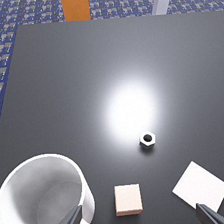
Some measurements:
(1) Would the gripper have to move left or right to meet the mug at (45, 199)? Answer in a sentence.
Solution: In the photo, the mug at (45, 199) is found to the left of the gripper.
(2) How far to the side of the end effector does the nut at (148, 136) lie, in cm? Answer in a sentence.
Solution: To be in line with the nut at (148, 136), the fingertips should slide 3.8 cm right.
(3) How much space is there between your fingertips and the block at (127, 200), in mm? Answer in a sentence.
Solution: From the fingertips, the distance to the block at (127, 200) comes to 128 mm.
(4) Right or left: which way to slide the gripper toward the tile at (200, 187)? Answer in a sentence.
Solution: The lateral correction needed for the tile at (200, 187) is to the right.
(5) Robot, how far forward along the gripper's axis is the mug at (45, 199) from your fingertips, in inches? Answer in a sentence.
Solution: Moving straight along its axis, the tool tip reaches the level of the mug at (45, 199) after 5.7 in.
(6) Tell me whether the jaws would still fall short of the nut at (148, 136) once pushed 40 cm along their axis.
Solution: No
